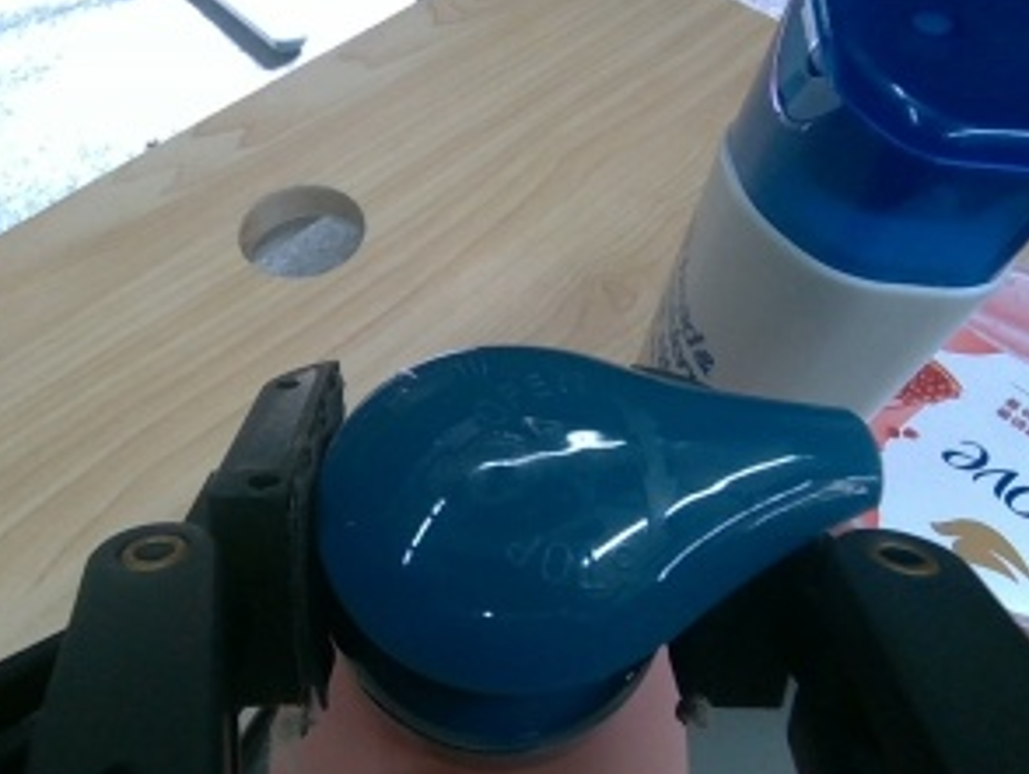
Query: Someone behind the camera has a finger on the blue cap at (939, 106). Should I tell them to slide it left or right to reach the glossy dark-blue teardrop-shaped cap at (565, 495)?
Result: left
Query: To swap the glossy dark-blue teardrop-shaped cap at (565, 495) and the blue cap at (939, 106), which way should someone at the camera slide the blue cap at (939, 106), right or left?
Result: left
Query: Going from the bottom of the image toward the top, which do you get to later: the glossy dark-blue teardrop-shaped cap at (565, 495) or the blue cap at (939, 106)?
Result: the blue cap
